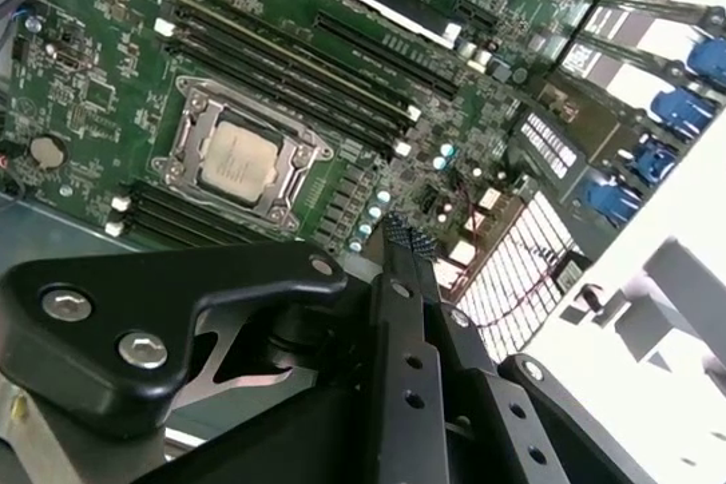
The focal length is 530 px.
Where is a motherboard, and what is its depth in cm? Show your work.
Location: (202, 107)
Endpoints: (10, 112), (518, 112)
Apparent size = 518 - 10 = 508 px
True size: about 31.3 cm
Distance = focal length * true size / apparent size = 530 * 31.3 / 508 = 32.7 cm
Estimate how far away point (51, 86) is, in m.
0.318
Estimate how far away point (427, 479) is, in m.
0.068
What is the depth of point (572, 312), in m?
0.214
